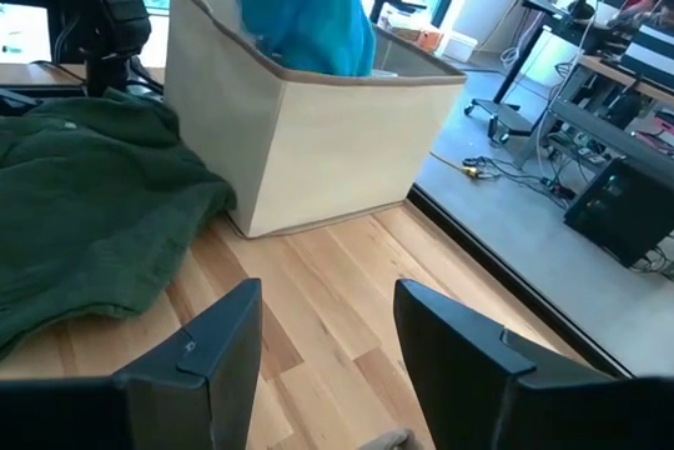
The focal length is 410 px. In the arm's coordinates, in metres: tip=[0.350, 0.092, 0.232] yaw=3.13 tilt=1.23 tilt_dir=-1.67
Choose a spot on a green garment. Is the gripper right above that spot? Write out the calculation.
Green garment: at (63, 206)
Spot straight below the gripper: below the picture
Offset right in the picture ≈ -0.207 m
Offset up in the picture ≈ 0.256 m
Picture right, in the arm's axes = (cos(yaw), sin(yaw)) = (cos(3.13), sin(3.13)) = (-1.000, 0.012)
Picture up, in the arm's axes = (-sin(yaw), cos(yaw)) = (-0.012, -1.000)
Move = offset right · picture right + offset up · picture up = -0.207 · (-1.000, 0.012) + 0.256 · (-0.012, -1.000) = (0.204, -0.258) m
Goal = tip + move = (0.350, 0.092) + (0.204, -0.258) = (0.554, -0.166) m
Length of the move = √(0.204² + (-0.258)²) = 0.329 m
Lined up (within 0.02 m)? 0.329 ≥ 0.02, so no
